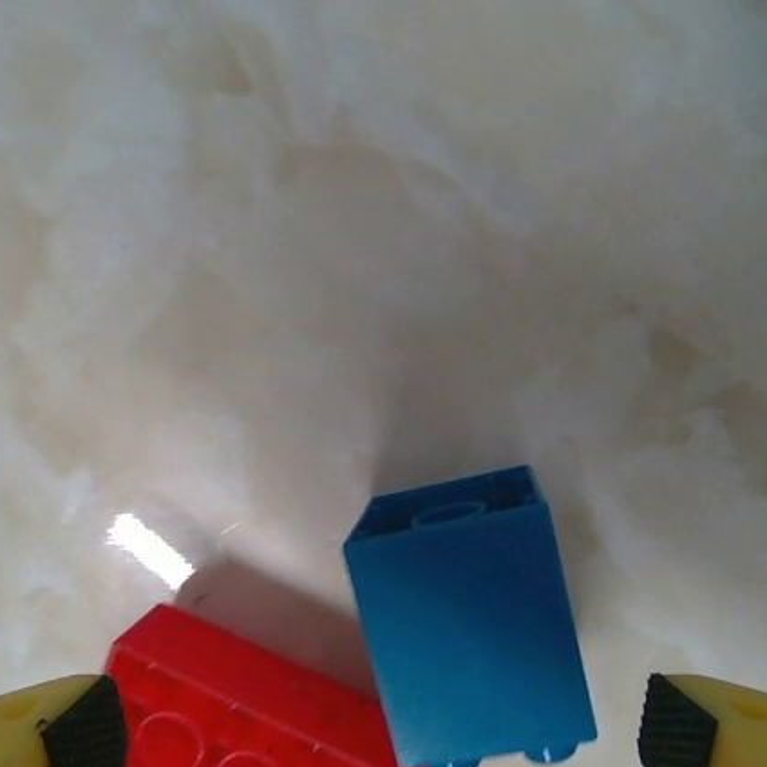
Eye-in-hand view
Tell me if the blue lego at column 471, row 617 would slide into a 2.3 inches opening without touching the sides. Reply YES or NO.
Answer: YES
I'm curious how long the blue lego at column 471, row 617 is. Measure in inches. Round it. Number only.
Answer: 2
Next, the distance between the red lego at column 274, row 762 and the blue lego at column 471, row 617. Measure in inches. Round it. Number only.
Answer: 2
